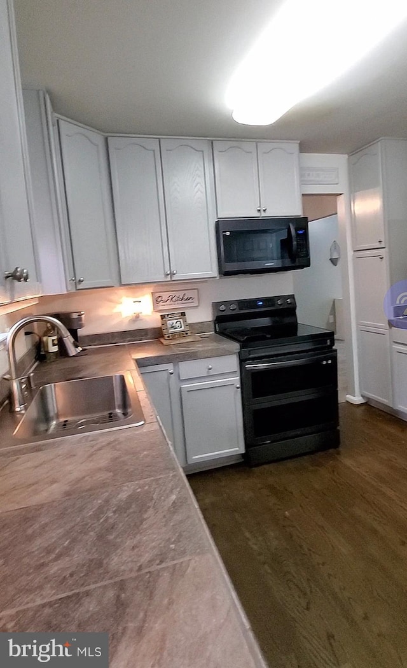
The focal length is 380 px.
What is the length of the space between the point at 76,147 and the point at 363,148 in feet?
7.56

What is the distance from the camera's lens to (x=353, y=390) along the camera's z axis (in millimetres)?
3574

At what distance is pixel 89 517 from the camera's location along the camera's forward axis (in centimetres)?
76

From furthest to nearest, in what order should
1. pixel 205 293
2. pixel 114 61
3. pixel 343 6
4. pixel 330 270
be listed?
pixel 330 270, pixel 205 293, pixel 114 61, pixel 343 6

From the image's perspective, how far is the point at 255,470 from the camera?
2.58 meters

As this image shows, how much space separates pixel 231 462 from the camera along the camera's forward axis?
2672 millimetres

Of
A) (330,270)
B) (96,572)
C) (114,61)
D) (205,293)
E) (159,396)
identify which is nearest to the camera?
(96,572)

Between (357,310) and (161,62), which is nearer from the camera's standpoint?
(161,62)

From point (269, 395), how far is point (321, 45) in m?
1.91

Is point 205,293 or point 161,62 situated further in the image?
point 205,293

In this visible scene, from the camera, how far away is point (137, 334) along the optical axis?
2.92 meters

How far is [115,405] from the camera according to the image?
1828mm

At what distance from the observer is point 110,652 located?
1.54 ft

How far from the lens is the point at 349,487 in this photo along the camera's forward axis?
7.52 feet

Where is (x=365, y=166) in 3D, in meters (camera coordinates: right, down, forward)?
(1.36, -1.40, 3.15)

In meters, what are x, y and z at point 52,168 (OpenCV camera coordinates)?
(-0.82, -0.90, 2.04)

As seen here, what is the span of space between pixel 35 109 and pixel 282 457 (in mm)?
2558

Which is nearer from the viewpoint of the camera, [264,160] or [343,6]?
[343,6]

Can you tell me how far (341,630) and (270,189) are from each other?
102 inches

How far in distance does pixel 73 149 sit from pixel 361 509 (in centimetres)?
266

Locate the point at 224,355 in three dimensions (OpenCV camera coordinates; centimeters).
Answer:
(14, 14, 249)

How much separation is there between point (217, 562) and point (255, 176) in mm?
2672

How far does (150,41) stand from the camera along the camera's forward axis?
1551 millimetres
